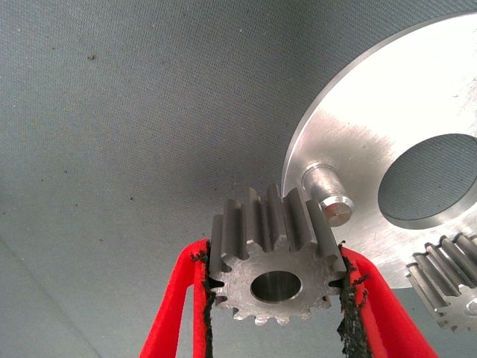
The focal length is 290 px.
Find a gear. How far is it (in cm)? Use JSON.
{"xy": [276, 257], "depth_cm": 7.7}
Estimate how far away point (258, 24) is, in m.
0.11
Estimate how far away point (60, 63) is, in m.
0.11
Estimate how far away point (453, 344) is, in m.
0.22
